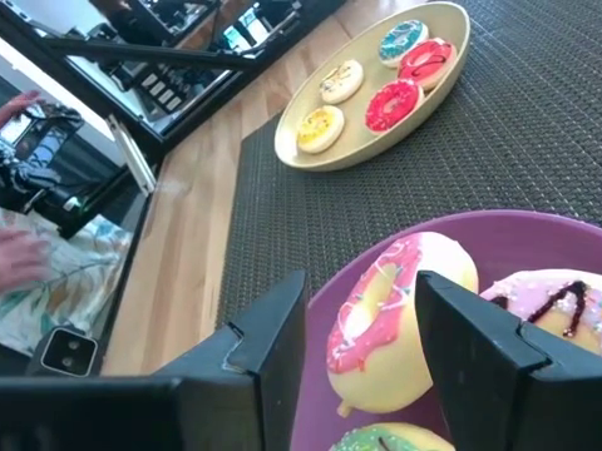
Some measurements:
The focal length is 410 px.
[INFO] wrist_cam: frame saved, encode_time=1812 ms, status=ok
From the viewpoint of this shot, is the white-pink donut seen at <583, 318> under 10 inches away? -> yes
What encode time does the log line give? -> The log line gives an encode time of 1812 ms.
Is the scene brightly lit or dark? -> Brightly lit
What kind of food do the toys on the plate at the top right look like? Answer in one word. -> Donuts
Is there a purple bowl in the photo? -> Yes, there is.
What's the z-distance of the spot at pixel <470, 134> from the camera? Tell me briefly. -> 10.5 inches, roughly.
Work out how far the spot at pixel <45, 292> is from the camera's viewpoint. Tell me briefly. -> About 97.4 inches.
